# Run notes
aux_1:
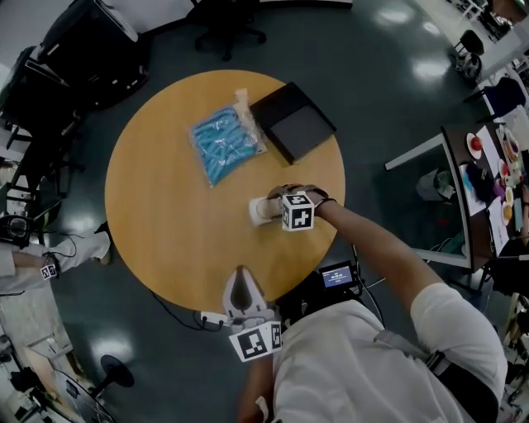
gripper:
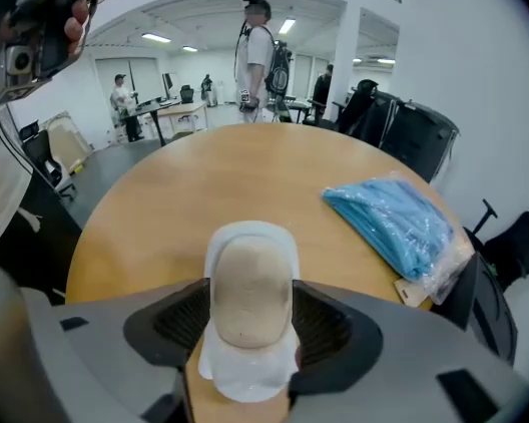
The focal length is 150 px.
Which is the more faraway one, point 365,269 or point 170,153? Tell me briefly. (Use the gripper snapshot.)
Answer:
Probably point 170,153.
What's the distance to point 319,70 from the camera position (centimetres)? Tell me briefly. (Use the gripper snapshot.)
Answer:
About 374.7 cm.
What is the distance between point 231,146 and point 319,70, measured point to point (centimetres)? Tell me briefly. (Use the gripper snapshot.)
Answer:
My estimate is 590.3 cm.
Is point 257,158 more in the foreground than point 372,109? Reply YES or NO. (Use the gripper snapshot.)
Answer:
YES
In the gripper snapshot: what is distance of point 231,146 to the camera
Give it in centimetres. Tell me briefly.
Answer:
39.9 cm from the camera.
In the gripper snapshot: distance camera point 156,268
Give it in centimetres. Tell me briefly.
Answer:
The depth is 17.5 cm.
